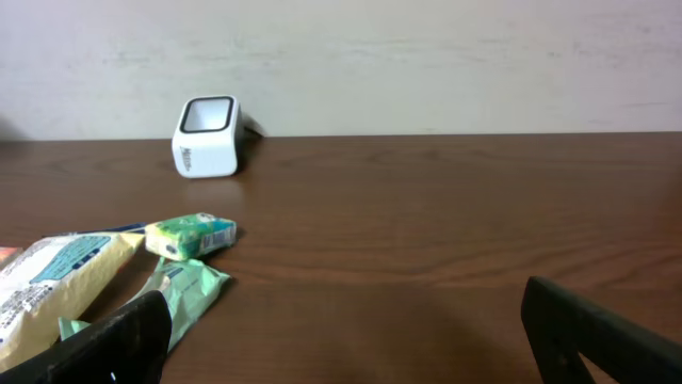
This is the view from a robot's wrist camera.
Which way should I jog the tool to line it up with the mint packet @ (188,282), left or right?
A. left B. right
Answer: A
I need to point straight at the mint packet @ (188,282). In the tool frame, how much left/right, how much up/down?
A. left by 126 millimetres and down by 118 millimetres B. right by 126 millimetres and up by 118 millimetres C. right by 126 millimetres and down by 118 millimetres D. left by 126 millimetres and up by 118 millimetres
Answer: A
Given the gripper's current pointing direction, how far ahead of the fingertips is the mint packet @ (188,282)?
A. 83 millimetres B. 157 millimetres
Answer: B
